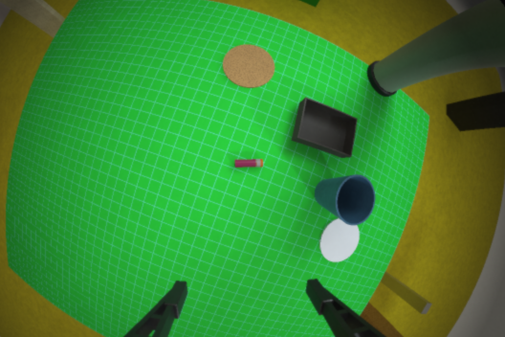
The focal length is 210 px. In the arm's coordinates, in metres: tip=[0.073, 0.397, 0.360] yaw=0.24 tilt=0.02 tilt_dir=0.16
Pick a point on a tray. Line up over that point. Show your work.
Tray: at (324, 128)
Going straight down, the gripper lands at: (234, 211)
Offset right in the image ≈ 0.176 m
Offset up in the image ≈ 0.163 m
Image right, in the arm's axes = (cos(yaw), sin(yaw)) = (cos(0.24), sin(0.24)) = (0.971, 0.238)
Image up, in the arm's axes = (-sin(yaw), cos(yaw)) = (-0.238, 0.971)
Move = offset right × image right + offset up × image up = 0.176 × (0.971, 0.238) + 0.163 × (-0.238, 0.971) = (0.132, 0.200) m
New position = tip + move = (0.073, 0.397) + (0.132, 0.200) = (0.205, 0.597) m
Distance to move = √(0.132² + 0.200²) = 0.240 m
Already lined up (within 0.02 m)? 0.240 ≥ 0.02, so no
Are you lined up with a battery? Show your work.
Battery: at (248, 163)
Going straight down, the gripper lands at: (234, 211)
Offset right in the image ≈ 0.023 m
Offset up in the image ≈ 0.089 m
Image right, in the arm's axes = (cos(yaw), sin(yaw)) = (cos(0.24), sin(0.24)) = (0.971, 0.238)
Image up, in the arm's axes = (-sin(yaw), cos(yaw)) = (-0.238, 0.971)
Move = offset right × image right + offset up × image up = 0.023 × (0.971, 0.238) + 0.089 × (-0.238, 0.971) = (0.001, 0.092) m
New position = tip + move = (0.073, 0.397) + (0.001, 0.092) = (0.074, 0.489) m
Distance to move = √(0.001² + 0.092²) = 0.092 m
Lined up (within 0.02 m)? 0.092 ≥ 0.02, so no
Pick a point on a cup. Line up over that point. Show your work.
Cup: at (349, 197)
Going straight down, the gripper lands at: (234, 211)
Offset right in the image ≈ 0.212 m
Offset up in the image ≈ 0.033 m
Image right, in the arm's axes = (cos(yaw), sin(yaw)) = (cos(0.24), sin(0.24)) = (0.971, 0.238)
Image up, in the arm's axes = (-sin(yaw), cos(yaw)) = (-0.238, 0.971)
Move = offset right × image right + offset up × image up = 0.212 × (0.971, 0.238) + 0.033 × (-0.238, 0.971) = (0.198, 0.082) m
New position = tip + move = (0.073, 0.397) + (0.198, 0.082) = (0.271, 0.479) m
Distance to move = √(0.198² + 0.082²) = 0.214 m
Already lined up (within 0.02 m)? 0.214 ≥ 0.02, so no
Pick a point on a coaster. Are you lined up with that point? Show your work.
Coaster: at (339, 240)
Going straight down, the gripper lands at: (234, 211)
Offset right in the image ≈ 0.221 m
Offset up in the image ≈ -0.063 m
Image right, in the arm's axes = (cos(yaw), sin(yaw)) = (cos(0.24), sin(0.24)) = (0.971, 0.238)
Image up, in the arm's axes = (-sin(yaw), cos(yaw)) = (-0.238, 0.971)
Move = offset right × image right + offset up × image up = 0.221 × (0.971, 0.238) + (-0.063) × (-0.238, 0.971) = (0.230, -0.009) m
New position = tip + move = (0.073, 0.397) + (0.230, -0.009) = (0.303, 0.388) m
Distance to move = √(0.230² + (-0.009)²) = 0.230 m
Lined up (within 0.02 m)? 0.230 ≥ 0.02, so no
